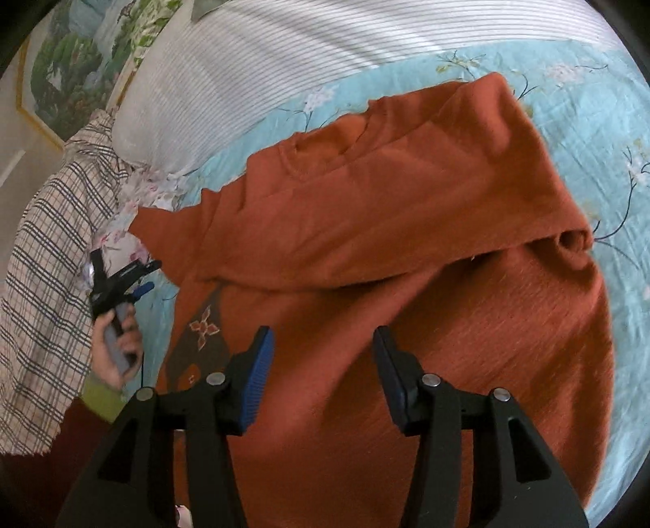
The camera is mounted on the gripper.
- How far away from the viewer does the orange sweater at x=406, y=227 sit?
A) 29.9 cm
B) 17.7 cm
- B) 17.7 cm
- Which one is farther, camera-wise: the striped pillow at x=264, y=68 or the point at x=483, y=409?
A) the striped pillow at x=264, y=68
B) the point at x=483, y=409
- A) the striped pillow at x=264, y=68
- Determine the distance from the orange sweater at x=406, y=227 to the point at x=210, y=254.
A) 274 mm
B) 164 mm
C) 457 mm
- A) 274 mm
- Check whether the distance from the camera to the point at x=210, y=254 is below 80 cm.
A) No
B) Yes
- B) Yes
